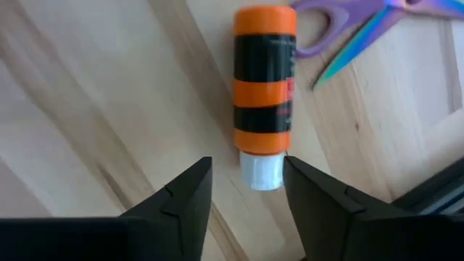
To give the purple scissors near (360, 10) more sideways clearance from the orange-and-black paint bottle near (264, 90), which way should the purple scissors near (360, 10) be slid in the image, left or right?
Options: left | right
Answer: right
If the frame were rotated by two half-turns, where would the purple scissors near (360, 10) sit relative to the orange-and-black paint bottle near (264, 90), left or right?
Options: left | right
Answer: right
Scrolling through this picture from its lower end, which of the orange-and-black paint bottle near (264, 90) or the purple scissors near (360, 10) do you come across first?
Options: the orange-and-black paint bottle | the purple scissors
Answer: the orange-and-black paint bottle
